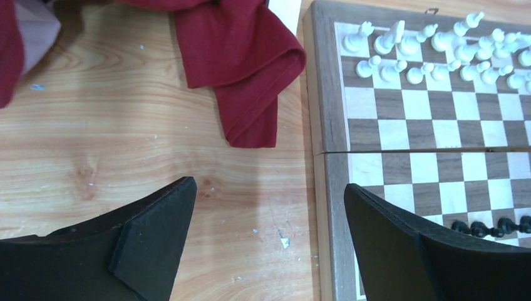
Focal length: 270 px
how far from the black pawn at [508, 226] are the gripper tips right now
26 cm
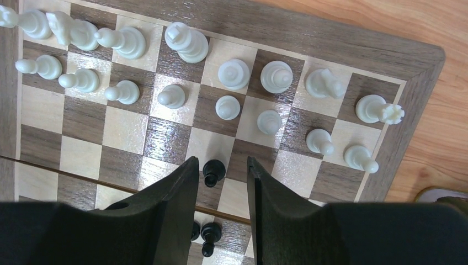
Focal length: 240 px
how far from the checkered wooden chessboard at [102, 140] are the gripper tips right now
9 cm
